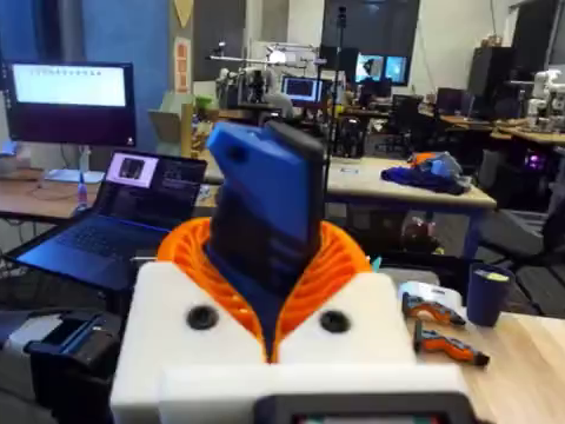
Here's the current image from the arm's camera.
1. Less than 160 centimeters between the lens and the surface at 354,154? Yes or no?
no
